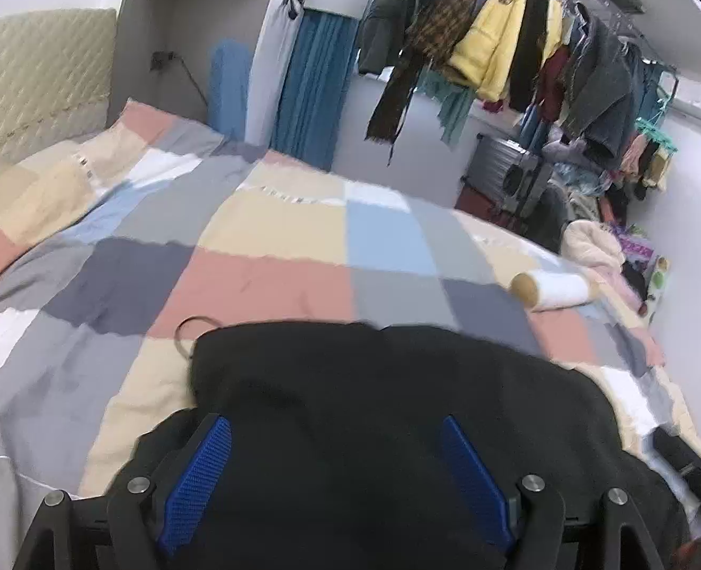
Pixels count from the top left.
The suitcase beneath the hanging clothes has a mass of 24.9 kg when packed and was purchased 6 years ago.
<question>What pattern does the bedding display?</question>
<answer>A multicoloured patchwork of checks</answer>
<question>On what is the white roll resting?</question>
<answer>The white roll is resting on the bed.</answer>
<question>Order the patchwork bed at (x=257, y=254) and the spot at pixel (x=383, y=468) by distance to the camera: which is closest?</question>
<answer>The spot at pixel (x=383, y=468)</answer>
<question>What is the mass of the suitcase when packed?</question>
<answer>The mass of the suitcase when packed is 24.9 kg.</answer>
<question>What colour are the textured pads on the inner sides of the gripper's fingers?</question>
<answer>The textured pads are blue.</answer>
